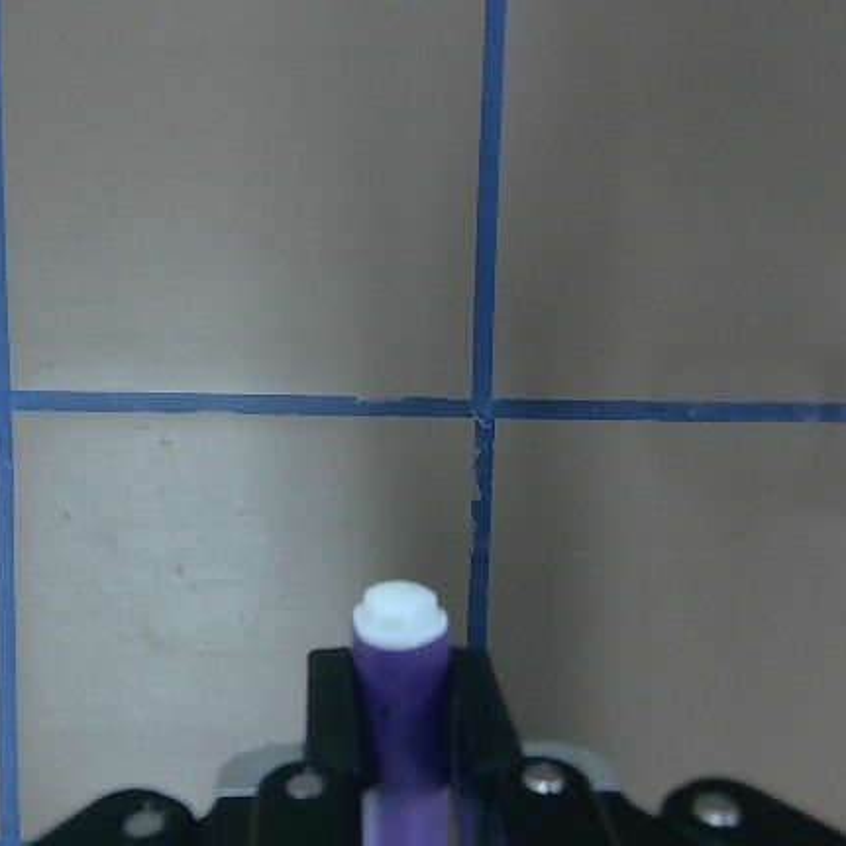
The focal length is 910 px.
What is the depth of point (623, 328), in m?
0.450
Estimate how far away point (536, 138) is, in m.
0.439
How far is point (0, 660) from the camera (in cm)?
46.8
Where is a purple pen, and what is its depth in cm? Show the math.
Position in the image: (403, 650)
Edges: (366, 713), (448, 713)
Size in pixels = 448 - 366 = 82 px
Physical size ≈ 1.2 cm
Depth = focal length · physical size / size in pixels = 910 · 1.2 / 82 = 13.3 cm
